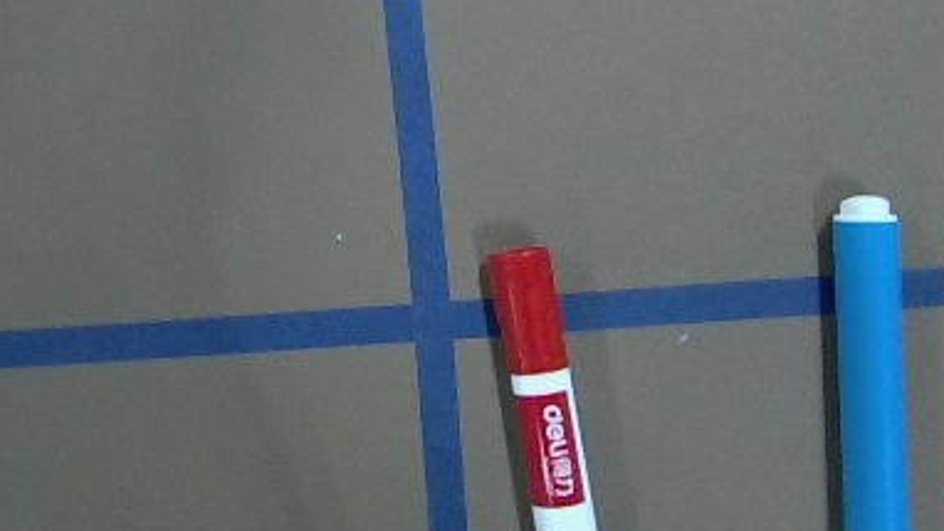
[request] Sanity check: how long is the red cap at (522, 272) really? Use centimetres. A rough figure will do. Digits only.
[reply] 3
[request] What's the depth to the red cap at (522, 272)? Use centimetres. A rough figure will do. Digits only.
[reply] 29
